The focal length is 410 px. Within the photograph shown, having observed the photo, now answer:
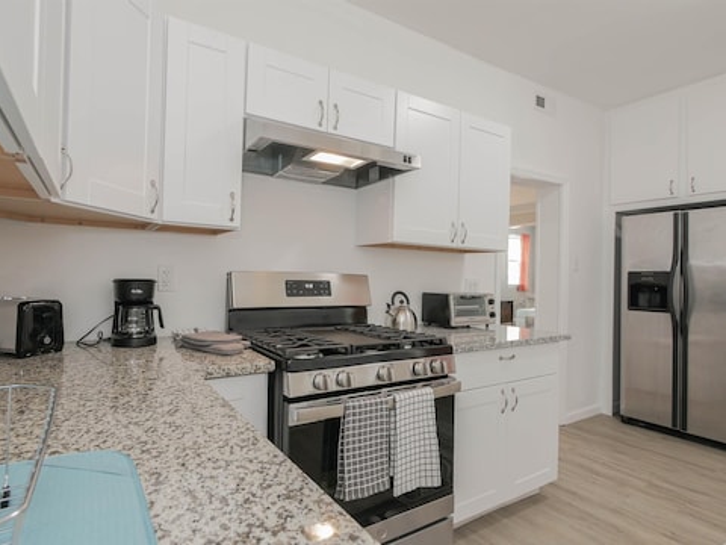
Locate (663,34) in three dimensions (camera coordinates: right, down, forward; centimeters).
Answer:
(196, -157, 289)

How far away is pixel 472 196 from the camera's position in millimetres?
2560

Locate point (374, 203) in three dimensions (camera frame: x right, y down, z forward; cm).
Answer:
(6, -40, 237)

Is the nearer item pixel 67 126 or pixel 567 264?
pixel 67 126

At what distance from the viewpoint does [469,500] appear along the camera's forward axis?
1.99 meters

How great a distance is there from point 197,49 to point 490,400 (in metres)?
2.07

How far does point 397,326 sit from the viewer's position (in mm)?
2300

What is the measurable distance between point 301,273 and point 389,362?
2.51 feet

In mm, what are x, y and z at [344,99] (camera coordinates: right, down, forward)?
(-101, -855, 2017)

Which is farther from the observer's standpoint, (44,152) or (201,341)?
(201,341)

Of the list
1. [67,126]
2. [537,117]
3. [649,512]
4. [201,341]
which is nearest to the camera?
[67,126]

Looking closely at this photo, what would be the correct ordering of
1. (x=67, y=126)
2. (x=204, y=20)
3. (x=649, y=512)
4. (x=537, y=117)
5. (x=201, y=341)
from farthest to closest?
(x=537, y=117) → (x=649, y=512) → (x=204, y=20) → (x=201, y=341) → (x=67, y=126)

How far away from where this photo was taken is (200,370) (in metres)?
1.28

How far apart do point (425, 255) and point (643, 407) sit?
2383 millimetres

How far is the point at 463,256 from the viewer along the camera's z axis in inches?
119

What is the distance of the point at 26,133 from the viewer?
0.53 m

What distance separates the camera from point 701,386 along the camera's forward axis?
3287 millimetres

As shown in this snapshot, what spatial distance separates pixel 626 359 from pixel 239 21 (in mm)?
3883

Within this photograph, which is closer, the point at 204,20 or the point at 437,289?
the point at 204,20

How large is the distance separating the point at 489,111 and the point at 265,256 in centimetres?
210

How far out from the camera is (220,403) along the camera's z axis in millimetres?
951

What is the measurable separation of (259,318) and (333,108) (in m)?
1.10

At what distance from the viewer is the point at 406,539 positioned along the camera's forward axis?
1.62 meters
